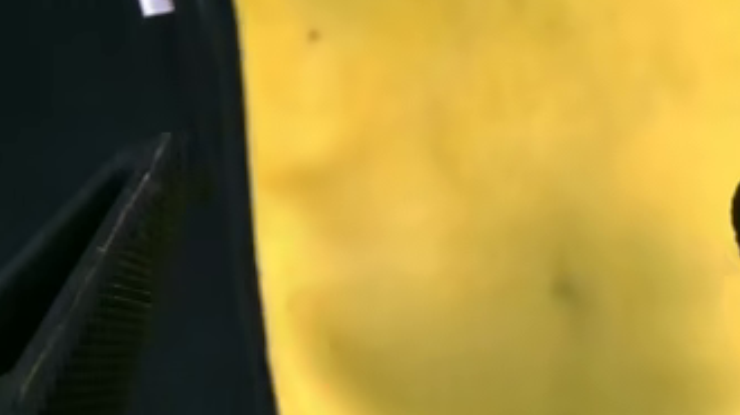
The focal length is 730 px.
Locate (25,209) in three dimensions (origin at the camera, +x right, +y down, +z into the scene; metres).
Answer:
(-0.108, 0.001, 0.231)

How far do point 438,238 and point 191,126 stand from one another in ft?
0.289

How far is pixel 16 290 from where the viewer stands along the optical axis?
86 mm

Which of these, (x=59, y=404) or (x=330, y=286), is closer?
(x=59, y=404)

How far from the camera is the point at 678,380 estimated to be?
0.818 ft

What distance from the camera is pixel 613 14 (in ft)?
0.803

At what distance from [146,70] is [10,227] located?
0.066m

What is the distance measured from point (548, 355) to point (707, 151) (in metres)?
0.090

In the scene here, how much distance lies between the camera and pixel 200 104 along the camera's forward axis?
0.236 meters

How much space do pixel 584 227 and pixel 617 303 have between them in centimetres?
2.9

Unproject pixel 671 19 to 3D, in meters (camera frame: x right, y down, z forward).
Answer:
(0.103, -0.064, 0.246)

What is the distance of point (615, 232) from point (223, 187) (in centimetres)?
13.3

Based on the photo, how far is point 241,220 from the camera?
9.32 inches

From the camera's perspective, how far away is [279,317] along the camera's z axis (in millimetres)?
236

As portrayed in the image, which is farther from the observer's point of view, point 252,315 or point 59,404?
point 252,315

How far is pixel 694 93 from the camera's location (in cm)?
24.8

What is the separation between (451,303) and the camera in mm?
242

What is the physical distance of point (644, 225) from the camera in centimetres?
24.8

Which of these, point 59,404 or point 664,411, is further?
point 664,411

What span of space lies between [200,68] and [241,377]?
101mm

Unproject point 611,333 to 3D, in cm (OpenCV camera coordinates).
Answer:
(8.4, 4.4, 24.8)
